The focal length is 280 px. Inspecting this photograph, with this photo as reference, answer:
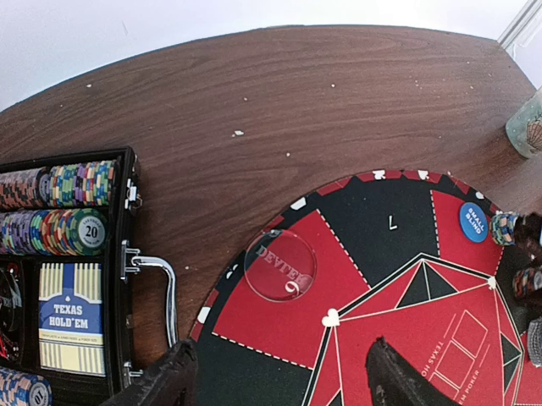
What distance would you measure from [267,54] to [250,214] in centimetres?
22.0

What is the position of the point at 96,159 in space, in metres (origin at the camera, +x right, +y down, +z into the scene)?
(-0.163, -0.047, 0.217)

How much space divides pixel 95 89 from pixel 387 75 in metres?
0.388

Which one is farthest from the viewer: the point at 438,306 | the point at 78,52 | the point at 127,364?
the point at 78,52

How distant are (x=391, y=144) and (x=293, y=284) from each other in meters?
0.195

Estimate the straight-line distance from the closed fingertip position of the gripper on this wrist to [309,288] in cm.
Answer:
14.3

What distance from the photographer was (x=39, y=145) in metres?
0.245

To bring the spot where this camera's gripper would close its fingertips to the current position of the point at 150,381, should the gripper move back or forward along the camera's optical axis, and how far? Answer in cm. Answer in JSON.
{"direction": "back", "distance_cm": 3.0}

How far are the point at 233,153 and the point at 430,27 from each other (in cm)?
49.8

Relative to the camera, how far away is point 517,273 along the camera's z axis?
268mm

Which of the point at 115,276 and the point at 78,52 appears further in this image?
the point at 78,52

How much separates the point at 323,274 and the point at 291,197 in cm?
7.6

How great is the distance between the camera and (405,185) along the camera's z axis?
284mm

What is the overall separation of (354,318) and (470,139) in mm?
301

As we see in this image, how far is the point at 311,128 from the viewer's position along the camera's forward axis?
295 mm

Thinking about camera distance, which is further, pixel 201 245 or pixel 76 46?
pixel 76 46

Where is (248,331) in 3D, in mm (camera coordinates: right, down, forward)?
(-25, 97, 215)

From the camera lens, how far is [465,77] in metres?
0.393

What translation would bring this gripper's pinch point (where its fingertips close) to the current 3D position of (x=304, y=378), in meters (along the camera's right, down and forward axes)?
(0.020, 0.084, 0.113)

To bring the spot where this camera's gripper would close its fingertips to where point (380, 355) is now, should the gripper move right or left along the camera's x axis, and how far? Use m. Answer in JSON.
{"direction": "right", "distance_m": 0.032}

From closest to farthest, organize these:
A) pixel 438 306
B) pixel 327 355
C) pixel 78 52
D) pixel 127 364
pixel 127 364 < pixel 327 355 < pixel 438 306 < pixel 78 52

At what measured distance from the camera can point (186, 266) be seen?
22.8 centimetres

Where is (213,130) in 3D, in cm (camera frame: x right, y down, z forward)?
(-6.7, -8.3, 27.8)

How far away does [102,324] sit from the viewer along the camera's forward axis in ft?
0.586

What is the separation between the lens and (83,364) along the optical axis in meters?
0.164

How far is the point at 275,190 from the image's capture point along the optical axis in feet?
0.864
